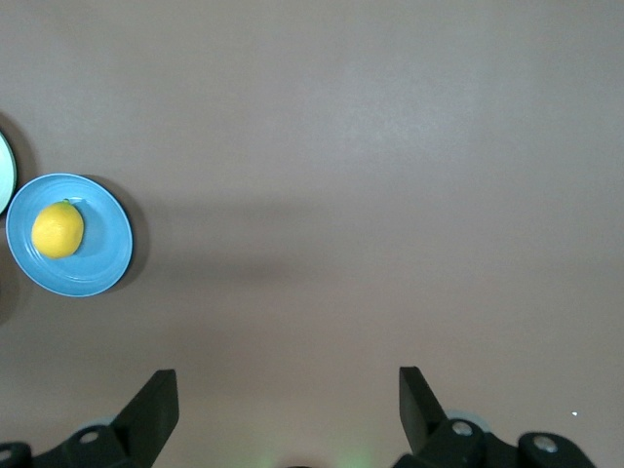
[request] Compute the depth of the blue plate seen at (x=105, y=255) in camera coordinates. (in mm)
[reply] 599
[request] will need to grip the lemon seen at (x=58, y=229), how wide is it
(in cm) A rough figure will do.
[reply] 8
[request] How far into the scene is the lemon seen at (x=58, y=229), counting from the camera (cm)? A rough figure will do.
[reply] 54
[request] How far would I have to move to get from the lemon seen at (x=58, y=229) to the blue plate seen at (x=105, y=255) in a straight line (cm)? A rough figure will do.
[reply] 8
